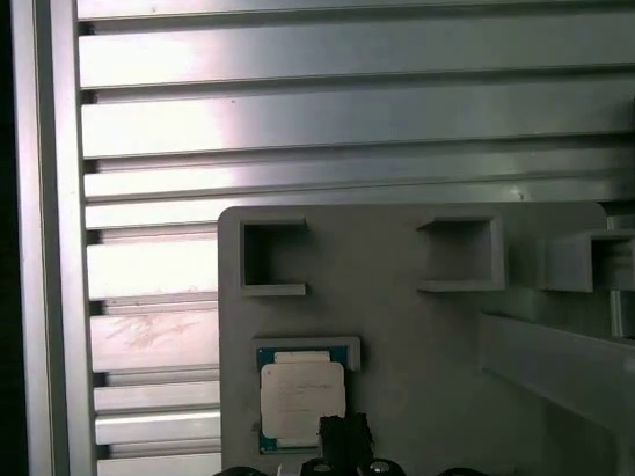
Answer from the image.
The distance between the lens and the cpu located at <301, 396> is 23.1 centimetres.
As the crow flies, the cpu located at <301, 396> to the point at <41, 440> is 14.8 centimetres.
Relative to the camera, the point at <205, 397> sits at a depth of 25.1 centimetres.
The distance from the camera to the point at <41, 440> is 24.5 centimetres.
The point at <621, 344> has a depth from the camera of 14.1 centimetres.
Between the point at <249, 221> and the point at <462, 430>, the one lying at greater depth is the point at <462, 430>.
